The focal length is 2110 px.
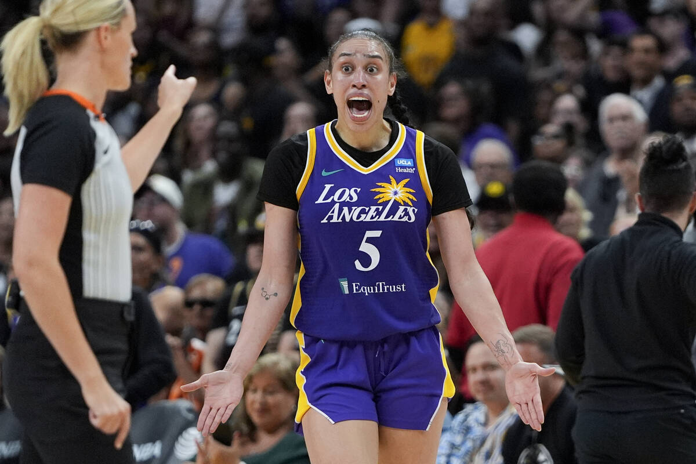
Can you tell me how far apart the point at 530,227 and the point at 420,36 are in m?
10.8

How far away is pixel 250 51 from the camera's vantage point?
79.6 feet

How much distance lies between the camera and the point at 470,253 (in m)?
8.00

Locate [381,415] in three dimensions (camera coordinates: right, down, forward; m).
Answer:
(0.13, 0.68, 7.77)

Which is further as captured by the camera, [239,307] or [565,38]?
[565,38]

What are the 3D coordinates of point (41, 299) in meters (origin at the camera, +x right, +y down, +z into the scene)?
(-0.93, 0.20, 6.36)

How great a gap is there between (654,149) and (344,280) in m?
2.32

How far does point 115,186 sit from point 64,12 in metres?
0.63

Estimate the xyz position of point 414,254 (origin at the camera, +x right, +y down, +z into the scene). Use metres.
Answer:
(0.25, 0.08, 7.87)

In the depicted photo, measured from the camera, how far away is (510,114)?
21.7 meters

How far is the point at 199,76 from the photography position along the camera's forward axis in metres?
25.2

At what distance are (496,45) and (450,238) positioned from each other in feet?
47.0

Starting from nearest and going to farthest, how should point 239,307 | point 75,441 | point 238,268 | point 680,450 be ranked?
1. point 75,441
2. point 680,450
3. point 239,307
4. point 238,268

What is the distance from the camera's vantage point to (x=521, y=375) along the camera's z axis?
7.63 metres

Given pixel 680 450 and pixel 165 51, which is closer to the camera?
pixel 680 450

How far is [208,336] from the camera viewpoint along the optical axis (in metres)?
15.2

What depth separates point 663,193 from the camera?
9391 mm

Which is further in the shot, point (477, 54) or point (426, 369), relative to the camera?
point (477, 54)

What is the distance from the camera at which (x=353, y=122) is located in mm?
7984

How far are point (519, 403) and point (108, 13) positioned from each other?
2.03 metres

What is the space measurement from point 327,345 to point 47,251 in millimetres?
1718

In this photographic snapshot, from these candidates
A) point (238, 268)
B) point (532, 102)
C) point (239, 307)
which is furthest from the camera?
point (532, 102)

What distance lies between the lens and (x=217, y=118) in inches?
892
